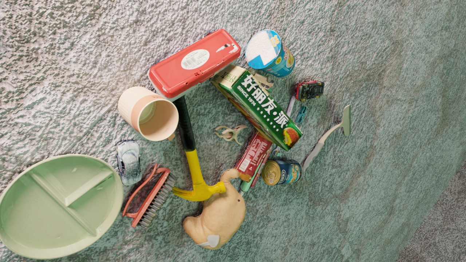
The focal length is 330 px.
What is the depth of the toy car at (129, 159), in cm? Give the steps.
Opposite edges: (126, 139), (130, 185)
Physical size ≈ 9.8 cm
Size in the image = √((130 − 126)² + (185 − 139)²) = 46 px
Distance from the camera = focal length × physical size / size in the image = 330 × 9.8 / 46 = 70.3 cm
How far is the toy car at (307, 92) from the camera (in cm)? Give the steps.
Opposite edges: (294, 91), (323, 89)
Physical size ≈ 8.6 cm
Size in the image = √((323 − 294)² + (91 − 89)²) = 29 px
Distance from the camera = focal length × physical size / size in the image = 330 × 8.6 / 29 = 97.9 cm
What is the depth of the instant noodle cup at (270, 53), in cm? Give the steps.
Opposite edges: (244, 56), (293, 56)
Physical size ≈ 12.0 cm
Size in the image = 293 − 244 = 49 px
Distance from the camera = focal length × physical size / size in the image = 330 × 12.0 / 49 = 80.8 cm
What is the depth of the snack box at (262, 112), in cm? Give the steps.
Opposite edges: (223, 69), (294, 144)
Physical size ≈ 24.7 cm
Size in the image = √((294 − 223)² + (144 − 69)²) = 103 px
Distance from the camera = focal length × physical size / size in the image = 330 × 24.7 / 103 = 79.1 cm
